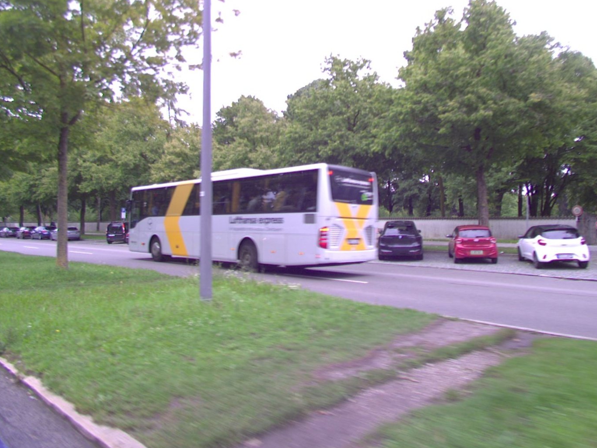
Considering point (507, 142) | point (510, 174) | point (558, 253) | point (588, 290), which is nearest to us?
point (588, 290)

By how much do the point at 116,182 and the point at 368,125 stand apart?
2491cm

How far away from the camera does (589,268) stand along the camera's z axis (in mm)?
14461

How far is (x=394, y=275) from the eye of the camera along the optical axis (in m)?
13.3

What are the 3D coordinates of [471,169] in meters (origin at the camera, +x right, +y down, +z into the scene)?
(8.82, -2.70, 21.69)

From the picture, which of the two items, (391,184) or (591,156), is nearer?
(391,184)

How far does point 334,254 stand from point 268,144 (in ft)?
68.4

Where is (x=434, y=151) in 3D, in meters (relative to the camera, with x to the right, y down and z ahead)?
(6.86, -3.54, 21.44)

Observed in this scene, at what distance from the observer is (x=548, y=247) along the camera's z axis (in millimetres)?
14639

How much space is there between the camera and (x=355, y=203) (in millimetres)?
10765

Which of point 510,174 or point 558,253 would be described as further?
point 510,174

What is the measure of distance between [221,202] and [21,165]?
32.5 ft

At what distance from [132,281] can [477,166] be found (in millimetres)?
16595

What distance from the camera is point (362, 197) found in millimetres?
10791

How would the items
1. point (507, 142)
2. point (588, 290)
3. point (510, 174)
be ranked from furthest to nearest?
point (510, 174) > point (507, 142) > point (588, 290)

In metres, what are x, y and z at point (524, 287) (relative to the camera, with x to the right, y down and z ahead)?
(5.58, 1.51, 10.44)

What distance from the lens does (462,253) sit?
54.7 feet

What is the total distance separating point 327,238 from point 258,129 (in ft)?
61.5

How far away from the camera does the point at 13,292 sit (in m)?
8.16

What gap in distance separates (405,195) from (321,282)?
11.4 feet

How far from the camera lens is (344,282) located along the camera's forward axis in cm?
1129

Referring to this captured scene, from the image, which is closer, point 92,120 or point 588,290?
point 588,290

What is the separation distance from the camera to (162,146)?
40.0m
